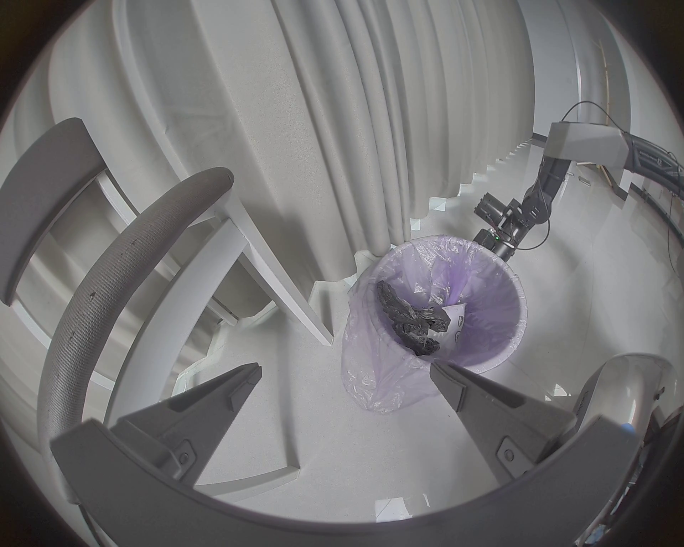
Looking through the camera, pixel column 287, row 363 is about 18.2 inches away.
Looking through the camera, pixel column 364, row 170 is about 16.0 inches away.
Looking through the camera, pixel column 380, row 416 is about 13.0 inches away.
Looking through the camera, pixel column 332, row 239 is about 18.8 inches away.
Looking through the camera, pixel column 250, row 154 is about 12.3 inches away.
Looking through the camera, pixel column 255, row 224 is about 13.7 inches away.
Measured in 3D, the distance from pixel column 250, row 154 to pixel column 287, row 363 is 20.0 inches.
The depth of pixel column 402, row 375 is 7.8 inches.
